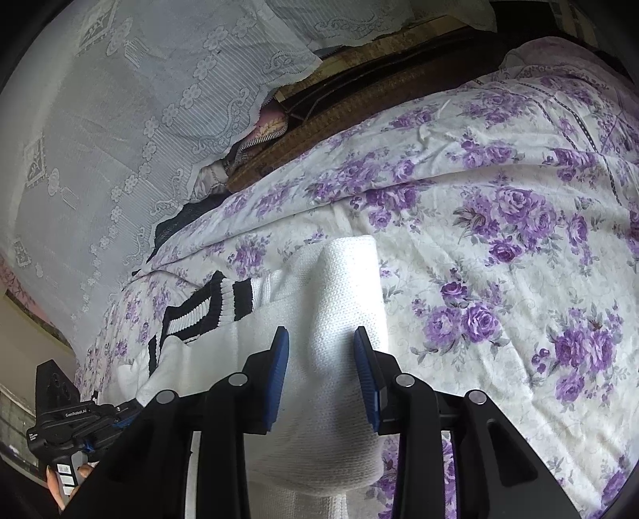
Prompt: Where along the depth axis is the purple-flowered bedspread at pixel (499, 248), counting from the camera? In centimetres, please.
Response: 11.8 cm.

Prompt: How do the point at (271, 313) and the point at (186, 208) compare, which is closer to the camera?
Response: The point at (271, 313).

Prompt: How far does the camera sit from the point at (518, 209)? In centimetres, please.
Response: 11.5 cm.

